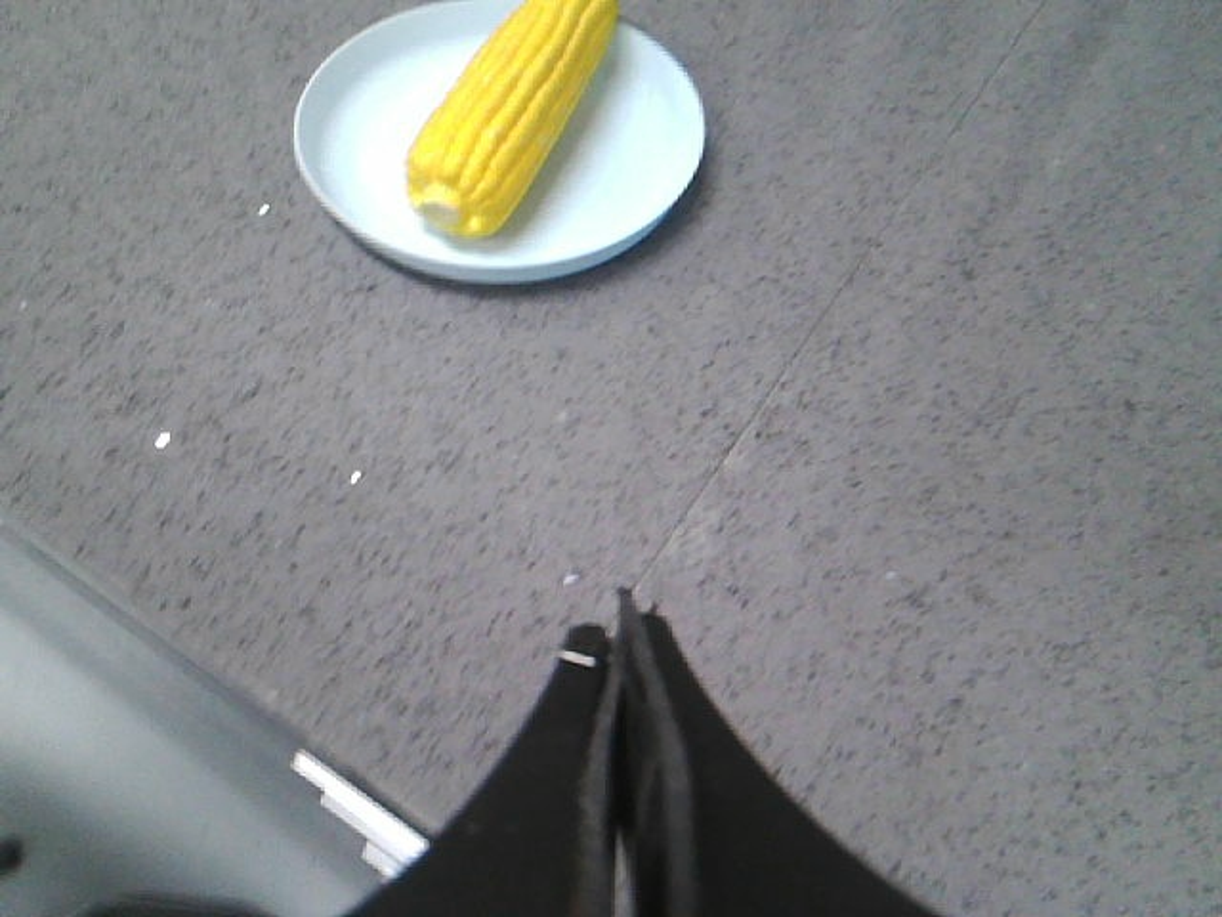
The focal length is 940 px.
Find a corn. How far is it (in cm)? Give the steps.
Pixel: (478, 157)
Edges: (463, 74), (560, 135)
Apparent size = sqrt((560 - 463)**2 + (135 - 74)**2) = 115 px
Actual size ~ 4.7 cm
Distance = focal length * actual size / apparent size = 940 * 4.7 / 115 = 38.4 cm
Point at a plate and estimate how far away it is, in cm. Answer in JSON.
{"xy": [625, 157], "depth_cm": 44.7}
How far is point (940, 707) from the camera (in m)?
0.31
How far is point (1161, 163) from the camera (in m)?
0.47
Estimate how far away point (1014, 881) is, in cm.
28.1
